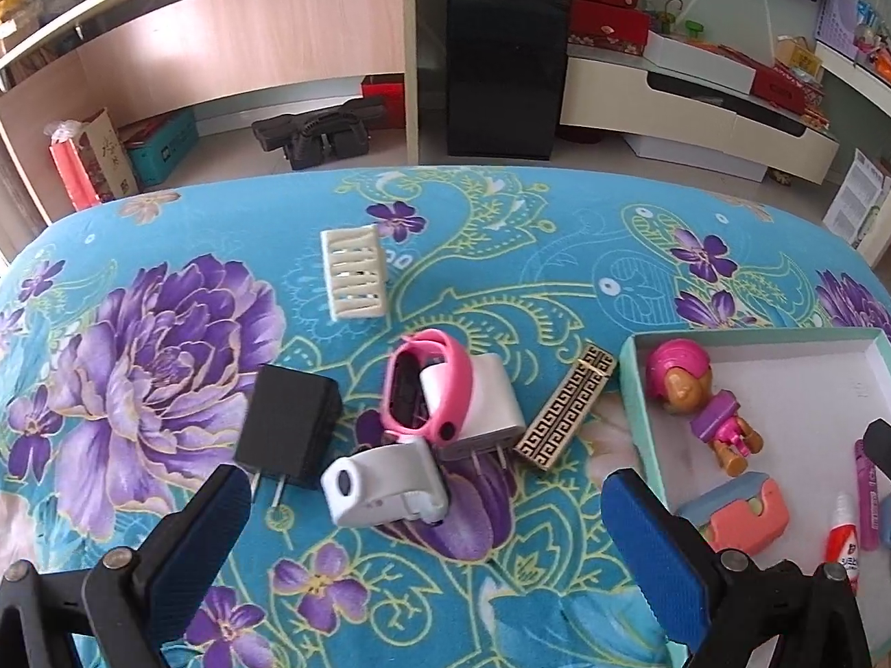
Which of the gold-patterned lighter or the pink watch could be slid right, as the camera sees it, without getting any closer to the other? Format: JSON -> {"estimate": "the gold-patterned lighter"}
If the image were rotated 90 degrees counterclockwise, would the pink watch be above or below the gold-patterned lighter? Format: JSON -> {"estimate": "below"}
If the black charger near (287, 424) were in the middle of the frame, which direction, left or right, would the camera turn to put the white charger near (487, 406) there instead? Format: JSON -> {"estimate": "right"}
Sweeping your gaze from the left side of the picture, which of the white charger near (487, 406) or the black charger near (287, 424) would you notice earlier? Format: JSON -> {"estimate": "the black charger"}
